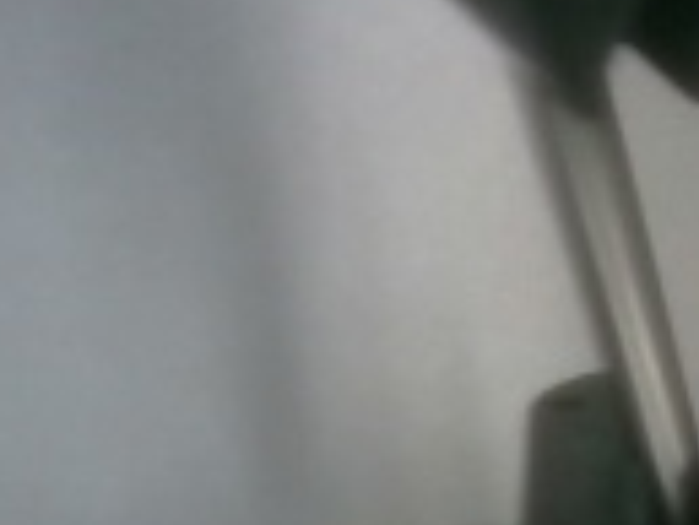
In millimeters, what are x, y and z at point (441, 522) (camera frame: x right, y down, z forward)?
(10, 29, 132)

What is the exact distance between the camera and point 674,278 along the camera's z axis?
0.149 m

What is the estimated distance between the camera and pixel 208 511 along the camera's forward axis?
0.128m

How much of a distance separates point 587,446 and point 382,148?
0.069 m

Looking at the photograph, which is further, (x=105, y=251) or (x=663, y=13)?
(x=105, y=251)

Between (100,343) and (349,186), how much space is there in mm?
34

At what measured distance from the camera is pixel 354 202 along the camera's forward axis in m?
0.146

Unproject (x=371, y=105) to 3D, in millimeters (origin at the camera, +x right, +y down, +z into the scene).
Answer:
(3, -19, 151)

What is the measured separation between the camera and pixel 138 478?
12.9 centimetres

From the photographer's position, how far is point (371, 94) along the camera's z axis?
0.152 meters

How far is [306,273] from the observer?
14.1 cm

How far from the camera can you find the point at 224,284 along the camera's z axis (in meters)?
0.139

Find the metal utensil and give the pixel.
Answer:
[620, 284]

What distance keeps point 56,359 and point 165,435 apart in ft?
0.045

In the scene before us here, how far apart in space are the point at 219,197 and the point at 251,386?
2.3 centimetres

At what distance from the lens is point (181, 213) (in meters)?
0.141

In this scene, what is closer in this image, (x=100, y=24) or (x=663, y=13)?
(x=663, y=13)

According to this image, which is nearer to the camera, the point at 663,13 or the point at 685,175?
the point at 663,13
